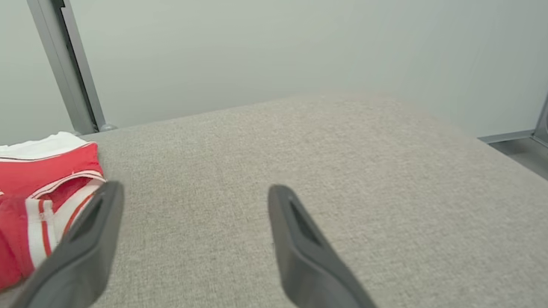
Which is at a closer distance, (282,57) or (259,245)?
(259,245)

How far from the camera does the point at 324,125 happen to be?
0.38 metres

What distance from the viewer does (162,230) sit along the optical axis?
24.3cm

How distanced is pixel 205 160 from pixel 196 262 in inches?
4.72

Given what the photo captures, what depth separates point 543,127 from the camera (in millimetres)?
877

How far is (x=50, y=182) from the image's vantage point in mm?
274

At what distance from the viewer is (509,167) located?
31.8 cm

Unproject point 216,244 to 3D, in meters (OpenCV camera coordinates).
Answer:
(-0.038, 0.059, 0.233)

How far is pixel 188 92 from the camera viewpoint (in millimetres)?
685

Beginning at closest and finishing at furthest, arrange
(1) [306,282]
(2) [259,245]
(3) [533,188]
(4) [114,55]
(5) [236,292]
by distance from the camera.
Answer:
(1) [306,282] → (5) [236,292] → (2) [259,245] → (3) [533,188] → (4) [114,55]

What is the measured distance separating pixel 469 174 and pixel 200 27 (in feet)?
1.60

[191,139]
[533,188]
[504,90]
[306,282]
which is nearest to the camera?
[306,282]

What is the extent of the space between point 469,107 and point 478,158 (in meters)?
0.60

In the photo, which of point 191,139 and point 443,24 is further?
point 443,24

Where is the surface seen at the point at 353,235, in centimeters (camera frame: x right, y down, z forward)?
(4.9, 5.2, 24.5)

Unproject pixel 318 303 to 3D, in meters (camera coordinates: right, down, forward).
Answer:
(0.009, 0.031, 0.077)

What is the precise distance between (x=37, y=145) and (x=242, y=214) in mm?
282

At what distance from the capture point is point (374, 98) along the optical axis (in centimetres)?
44.7

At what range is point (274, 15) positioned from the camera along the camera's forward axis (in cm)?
66.2

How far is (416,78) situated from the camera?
79.8 cm

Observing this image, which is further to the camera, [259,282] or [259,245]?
[259,245]

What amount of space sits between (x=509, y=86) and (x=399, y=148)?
2.173ft

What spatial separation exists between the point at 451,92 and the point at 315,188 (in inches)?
25.83
